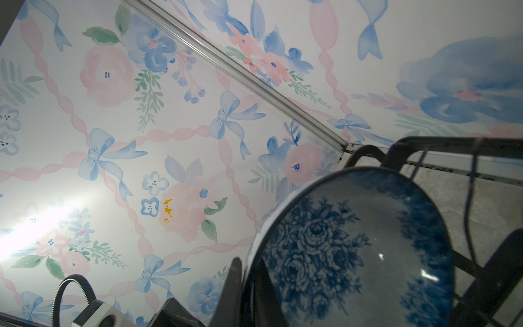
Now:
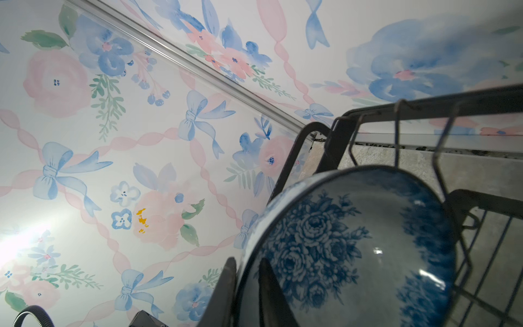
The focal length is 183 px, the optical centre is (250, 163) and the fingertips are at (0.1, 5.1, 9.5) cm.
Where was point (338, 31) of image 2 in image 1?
[396, 43]
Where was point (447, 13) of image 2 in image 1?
out of view
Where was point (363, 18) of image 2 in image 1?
[431, 32]
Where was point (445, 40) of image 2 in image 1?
out of view
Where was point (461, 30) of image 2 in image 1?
out of view
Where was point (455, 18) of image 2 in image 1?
out of view
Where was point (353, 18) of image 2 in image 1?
[419, 31]
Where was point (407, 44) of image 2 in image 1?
[478, 63]
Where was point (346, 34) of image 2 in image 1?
[405, 48]
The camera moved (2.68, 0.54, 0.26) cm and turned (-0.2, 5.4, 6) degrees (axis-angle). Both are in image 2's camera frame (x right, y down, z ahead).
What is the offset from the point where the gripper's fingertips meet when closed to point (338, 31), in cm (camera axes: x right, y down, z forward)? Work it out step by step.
Same point in image 1: (396, 43)
Lens distortion: small
With the camera's turn undone = (396, 43) rotated by (0.2, -5.4, -6) degrees = (358, 37)
Disparity in x = 358 - 338 = 20 px
Pixels from centre = 358 - 250 = 108 px
Depth = (focal length × move right - pixels from centre × move ahead) / disparity = (183 × 2.68 - 108 × 0.26) / 20 = (490.44 - 28.08) / 20 = 462.36 / 20 = 23.1 cm
Right of the camera ≈ 11.2 cm
Down from the camera ≈ -15.6 cm
Offset = (right, down, depth) - fingertips = (11.2, -15.6, 23.1) - (0.1, 5.1, 9.5) = (11.1, -20.7, 13.6) cm
Between the fingers? no
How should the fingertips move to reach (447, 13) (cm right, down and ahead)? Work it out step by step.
Same point in image 1: out of view, so can't triangulate
Depth ≈ 16.0 cm
Right of the camera ≈ 17.3 cm
Down from the camera ≈ -12.2 cm
Offset = (right, down, depth) - fingertips = (17.3, -12.2, 16.0) - (0.1, 5.1, 9.5) = (17.2, -17.3, 6.5) cm
Between the fingers? no
